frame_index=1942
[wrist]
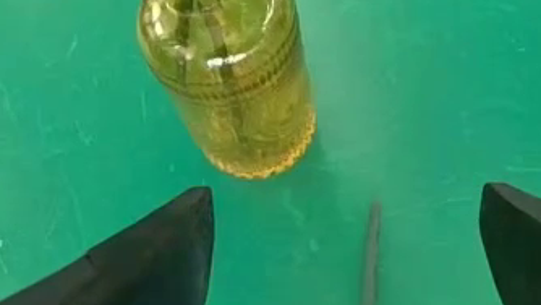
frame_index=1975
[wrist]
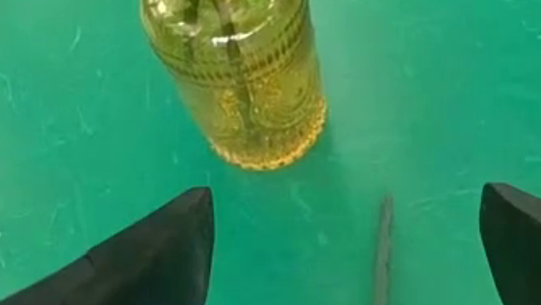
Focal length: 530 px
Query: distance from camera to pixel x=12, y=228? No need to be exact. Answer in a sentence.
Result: Its depth is about 269mm.
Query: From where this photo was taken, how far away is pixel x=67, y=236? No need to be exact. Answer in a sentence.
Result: Pixel x=67, y=236 sits about 261mm away.
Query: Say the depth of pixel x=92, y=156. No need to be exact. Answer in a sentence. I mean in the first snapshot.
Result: I'd estimate 290mm.
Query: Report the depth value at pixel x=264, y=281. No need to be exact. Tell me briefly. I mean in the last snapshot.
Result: Estimated at 232mm.
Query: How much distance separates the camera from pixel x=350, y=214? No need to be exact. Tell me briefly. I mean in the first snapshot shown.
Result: Roughly 250mm.
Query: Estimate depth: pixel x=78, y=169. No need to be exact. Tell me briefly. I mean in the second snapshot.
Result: Around 277mm.
